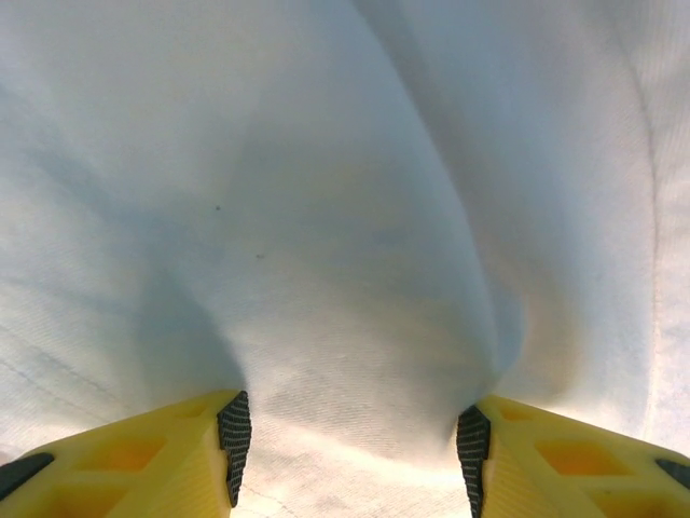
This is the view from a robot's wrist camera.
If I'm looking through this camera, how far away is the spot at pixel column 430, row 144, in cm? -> 8
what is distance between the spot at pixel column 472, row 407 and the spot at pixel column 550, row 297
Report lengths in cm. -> 3
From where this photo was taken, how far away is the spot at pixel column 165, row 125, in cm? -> 7
